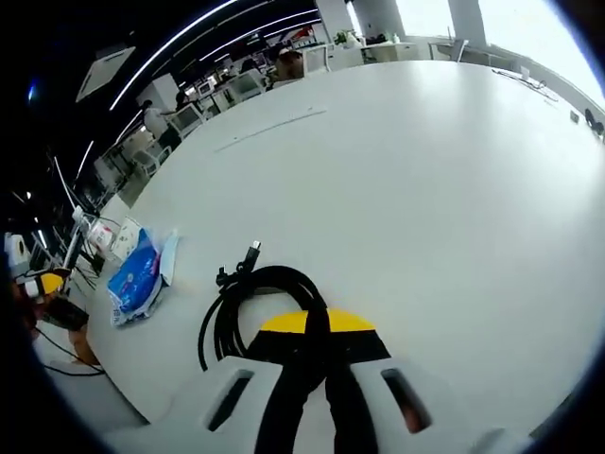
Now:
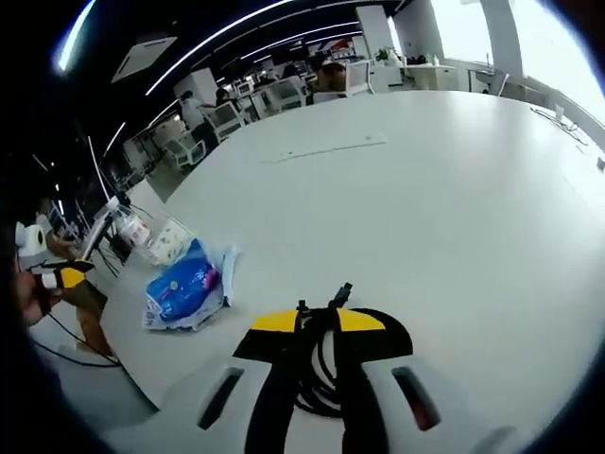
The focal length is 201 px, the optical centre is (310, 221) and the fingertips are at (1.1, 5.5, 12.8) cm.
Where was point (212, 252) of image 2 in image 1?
[159, 240]
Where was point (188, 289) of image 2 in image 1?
[141, 279]
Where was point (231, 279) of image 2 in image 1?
[173, 260]
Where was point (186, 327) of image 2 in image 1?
[140, 314]
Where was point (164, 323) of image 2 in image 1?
[124, 315]
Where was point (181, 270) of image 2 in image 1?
[134, 262]
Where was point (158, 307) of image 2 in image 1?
[118, 301]
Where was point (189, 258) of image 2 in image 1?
[140, 249]
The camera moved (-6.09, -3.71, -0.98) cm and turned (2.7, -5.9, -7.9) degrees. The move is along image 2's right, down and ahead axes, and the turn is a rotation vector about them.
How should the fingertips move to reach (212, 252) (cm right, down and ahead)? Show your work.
In image 1: (159, 240)
Lens distortion: too large to triangulate
Estimated depth ≈ 29.0 cm
Right of the camera ≈ -15.7 cm
Down from the camera ≈ 4.9 cm
From the fingertips = (right, down, depth) - fingertips = (-15.7, 4.9, 29.0) - (1.1, 5.5, 12.8) = (-16.8, -0.6, 16.2) cm
Is that point where the fingertips would close? no
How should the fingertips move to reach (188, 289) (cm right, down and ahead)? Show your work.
In image 1: (141, 279)
Lens distortion: too large to triangulate
Estimated depth ≈ 23.1 cm
Right of the camera ≈ -17.2 cm
Down from the camera ≈ 9.6 cm
From the fingertips = (right, down, depth) - fingertips = (-17.2, 9.6, 23.1) - (1.1, 5.5, 12.8) = (-18.3, 4.1, 10.3) cm
Is that point where the fingertips would close? no
